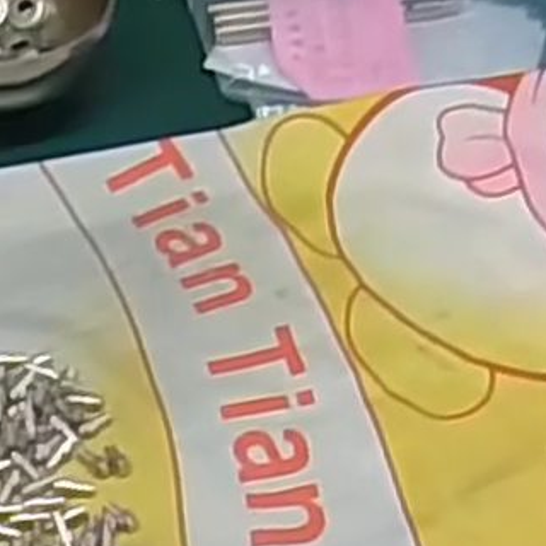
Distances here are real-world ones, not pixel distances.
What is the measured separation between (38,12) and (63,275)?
6.10 inches

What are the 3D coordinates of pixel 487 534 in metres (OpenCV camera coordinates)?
(0.068, 0.084, 0.393)

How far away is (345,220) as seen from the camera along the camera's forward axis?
496 millimetres

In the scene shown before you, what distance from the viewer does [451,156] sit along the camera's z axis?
0.52m

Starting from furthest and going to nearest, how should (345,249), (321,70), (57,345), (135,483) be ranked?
(321,70), (345,249), (57,345), (135,483)

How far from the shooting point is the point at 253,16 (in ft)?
1.95

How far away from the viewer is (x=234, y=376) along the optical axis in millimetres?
436

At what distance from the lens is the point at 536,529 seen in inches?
15.60

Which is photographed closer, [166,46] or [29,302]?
[29,302]

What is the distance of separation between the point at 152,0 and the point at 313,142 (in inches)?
5.55

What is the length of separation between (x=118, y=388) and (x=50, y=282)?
0.06 m

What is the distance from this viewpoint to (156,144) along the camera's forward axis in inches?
20.18

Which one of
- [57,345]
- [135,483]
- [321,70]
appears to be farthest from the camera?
[321,70]

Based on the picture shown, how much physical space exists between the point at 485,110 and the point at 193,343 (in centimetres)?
17.9

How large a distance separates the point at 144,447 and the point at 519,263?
16.9 centimetres

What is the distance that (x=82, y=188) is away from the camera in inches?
19.51

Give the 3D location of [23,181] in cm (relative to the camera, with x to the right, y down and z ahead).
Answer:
(-10.0, -3.6, 49.3)

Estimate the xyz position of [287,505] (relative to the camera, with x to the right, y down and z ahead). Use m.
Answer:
(0.005, 0.075, 0.395)

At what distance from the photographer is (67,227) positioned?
0.48 metres

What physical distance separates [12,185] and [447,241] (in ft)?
0.57

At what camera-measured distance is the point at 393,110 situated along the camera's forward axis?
0.53 meters

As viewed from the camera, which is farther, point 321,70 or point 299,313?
point 321,70

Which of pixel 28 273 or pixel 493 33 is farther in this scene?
pixel 493 33
